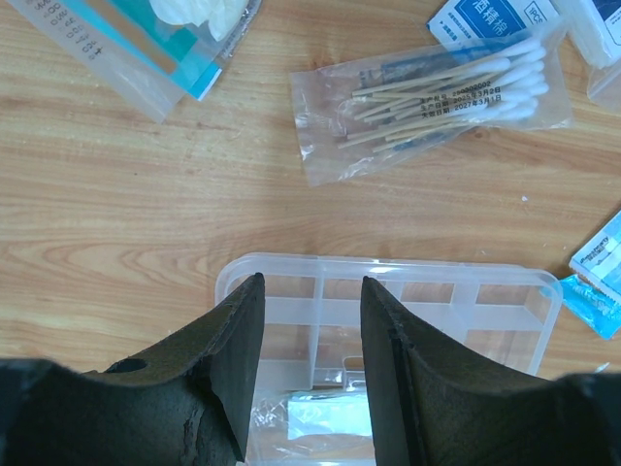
In this photo, of point (295, 119) and point (560, 356), the one closer to the camera is point (295, 119).
Of point (166, 69) and point (60, 205), the camera is closer to point (166, 69).
The vector from point (78, 226) to point (166, 69) has a length of one hundred seven millimetres.
Seen from the camera, point (323, 159) lies at a depth of two hundred twenty-nine millimetres.
Of point (293, 449) and point (78, 226), the lower depth value goes to point (78, 226).
The real-world distance between point (560, 356) and point (295, 119) is approximately two hundred fifty-two millimetres.
